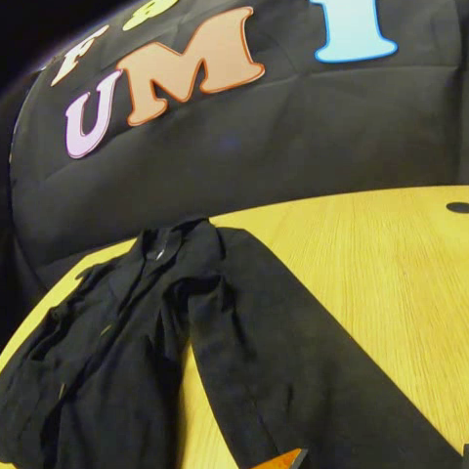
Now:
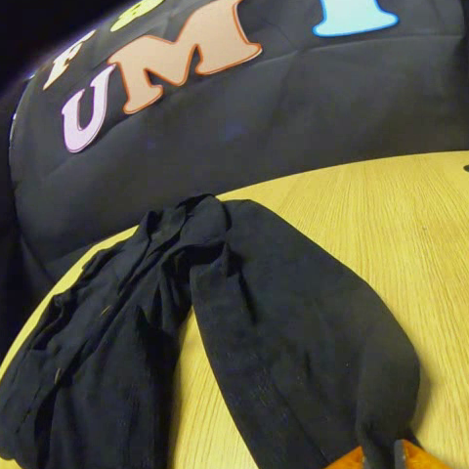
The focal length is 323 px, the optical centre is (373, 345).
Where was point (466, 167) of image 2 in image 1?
[449, 205]
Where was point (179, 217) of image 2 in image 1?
[175, 240]
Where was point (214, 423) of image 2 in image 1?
[216, 445]
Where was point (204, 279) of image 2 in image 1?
[201, 312]
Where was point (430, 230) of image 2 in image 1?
[409, 273]
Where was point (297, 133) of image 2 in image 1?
[291, 160]
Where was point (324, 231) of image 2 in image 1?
[312, 268]
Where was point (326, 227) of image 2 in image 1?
[314, 264]
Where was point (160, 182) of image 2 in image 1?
[156, 198]
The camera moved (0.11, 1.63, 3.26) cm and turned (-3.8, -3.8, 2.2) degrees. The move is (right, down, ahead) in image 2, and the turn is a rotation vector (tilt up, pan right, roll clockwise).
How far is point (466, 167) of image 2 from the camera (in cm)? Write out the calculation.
Match in image 1: (449, 205)
Lens distortion: too large to triangulate
Depth by eye ≈ 42.8 cm
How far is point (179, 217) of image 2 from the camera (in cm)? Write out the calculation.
Match in image 1: (175, 240)
Lens distortion: too large to triangulate
Depth by eye ≈ 40.7 cm
